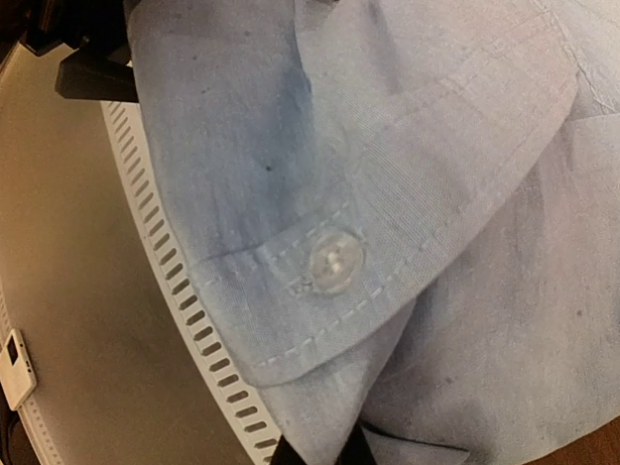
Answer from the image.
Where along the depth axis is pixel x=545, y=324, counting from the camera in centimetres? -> I'd estimate 9.7 centimeters.
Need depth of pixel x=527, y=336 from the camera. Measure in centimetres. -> About 9.8 centimeters.
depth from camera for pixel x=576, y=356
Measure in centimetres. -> It's about 9.1 centimeters away.
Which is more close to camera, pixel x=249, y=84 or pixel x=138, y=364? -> That's pixel x=249, y=84.
